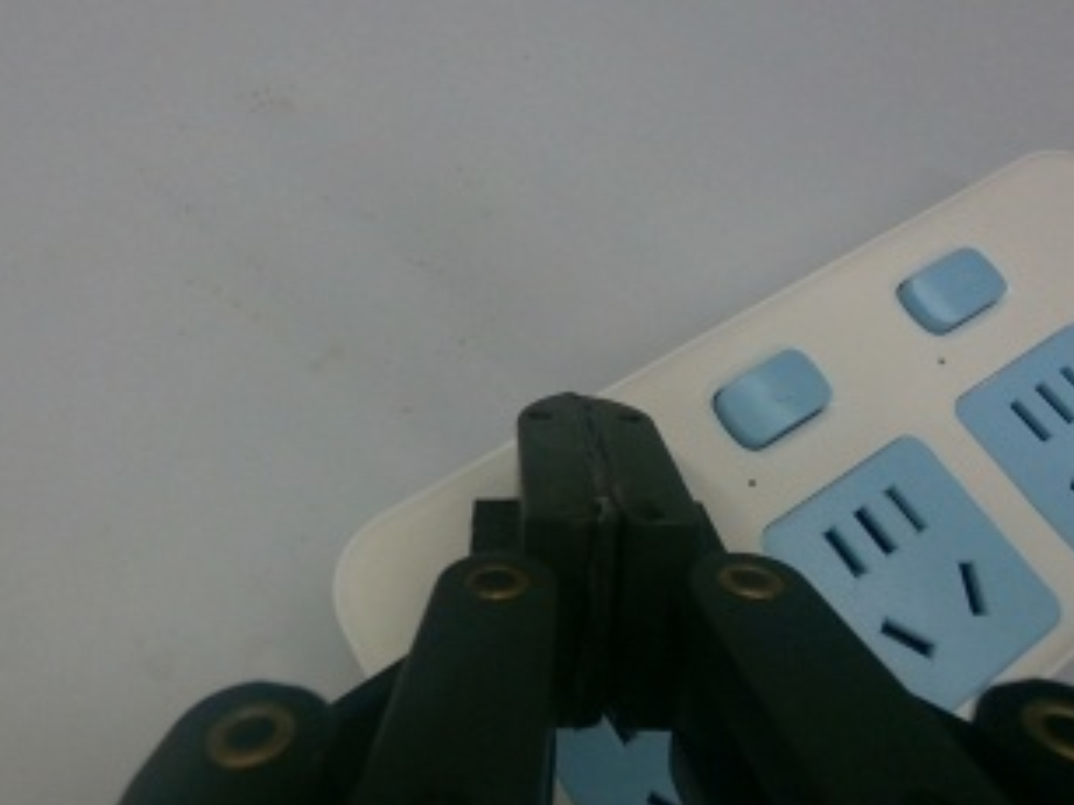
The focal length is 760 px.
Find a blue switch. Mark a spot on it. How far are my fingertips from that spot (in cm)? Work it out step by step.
Where the fingertips would meet: at (569, 463), depth: about 11.2 cm
Blue switch: at (774, 393), depth: about 12.0 cm
Ahead = object depth - fingertip depth = 12.0 - 11.2 = 0.8 cm
Right of the fingertips: about 3.3 cm
Down from the fingertips: about -1.1 cm
Total distance = sqrt(ahead^2 + right^2 + down^2) = sqrt(0.8^2 + 3.3^2 + (-1.1)^2) = 3.6 cm
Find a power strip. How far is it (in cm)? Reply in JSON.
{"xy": [893, 474], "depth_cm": 11.7}
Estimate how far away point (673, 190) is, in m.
0.175
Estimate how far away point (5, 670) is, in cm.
12.4
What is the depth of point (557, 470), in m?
0.083
